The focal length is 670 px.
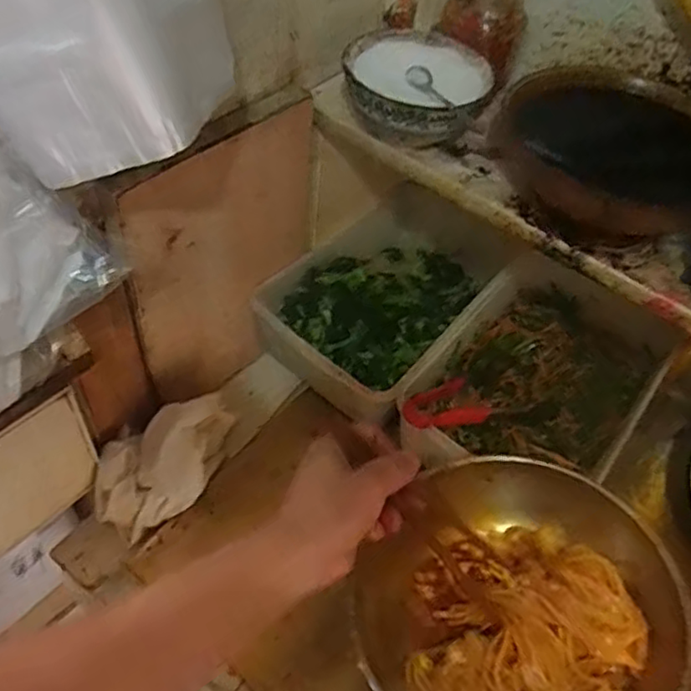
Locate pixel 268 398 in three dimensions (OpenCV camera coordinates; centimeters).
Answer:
(-9.8, 6.7, 84.1)

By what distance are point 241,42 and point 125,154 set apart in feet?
0.72

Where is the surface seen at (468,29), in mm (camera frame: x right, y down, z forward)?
(123, -316, 667)

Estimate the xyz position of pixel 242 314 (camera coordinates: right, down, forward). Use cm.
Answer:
(-12.0, -3.6, 77.2)

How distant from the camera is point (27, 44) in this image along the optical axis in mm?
377

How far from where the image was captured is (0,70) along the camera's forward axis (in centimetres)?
37.9

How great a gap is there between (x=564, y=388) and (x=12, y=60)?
66.4cm

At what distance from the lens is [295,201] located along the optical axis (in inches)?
28.78

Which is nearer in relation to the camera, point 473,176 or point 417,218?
point 473,176

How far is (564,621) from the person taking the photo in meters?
0.44

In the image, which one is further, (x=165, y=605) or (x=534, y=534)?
(x=534, y=534)

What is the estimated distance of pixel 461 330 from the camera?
2.487 ft

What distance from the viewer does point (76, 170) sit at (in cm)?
42.4

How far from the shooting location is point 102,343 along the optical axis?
0.61 m

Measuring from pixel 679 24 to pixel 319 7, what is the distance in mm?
337

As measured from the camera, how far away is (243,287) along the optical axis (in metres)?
0.75

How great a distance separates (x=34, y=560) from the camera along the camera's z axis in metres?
0.75

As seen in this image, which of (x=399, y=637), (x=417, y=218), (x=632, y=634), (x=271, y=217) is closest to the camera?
(x=632, y=634)

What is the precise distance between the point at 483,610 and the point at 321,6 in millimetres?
553

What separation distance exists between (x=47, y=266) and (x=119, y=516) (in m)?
0.27

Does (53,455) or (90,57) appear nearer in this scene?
(90,57)

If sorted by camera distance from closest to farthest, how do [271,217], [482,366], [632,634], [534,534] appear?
[632,634] → [534,534] → [271,217] → [482,366]

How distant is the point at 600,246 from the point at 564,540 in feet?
0.85
